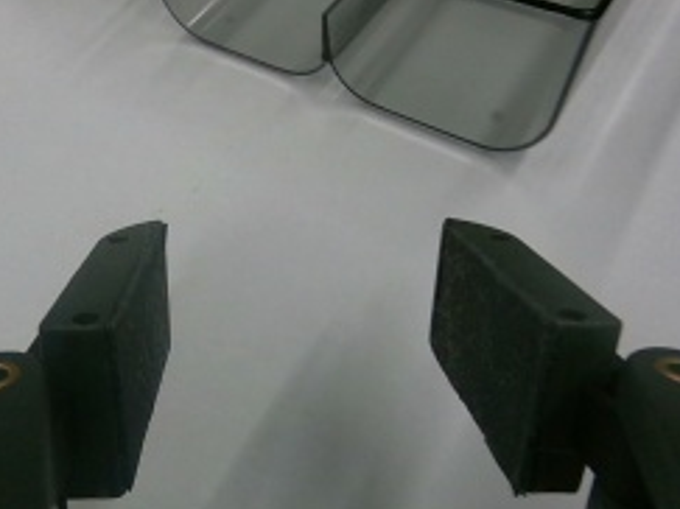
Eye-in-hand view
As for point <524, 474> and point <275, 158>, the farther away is point <275, 158>.
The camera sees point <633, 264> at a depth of 14.7 centimetres.
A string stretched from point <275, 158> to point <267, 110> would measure 1.8 centimetres.
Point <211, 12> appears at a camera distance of 19.6 centimetres.
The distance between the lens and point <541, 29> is 18.7 centimetres.
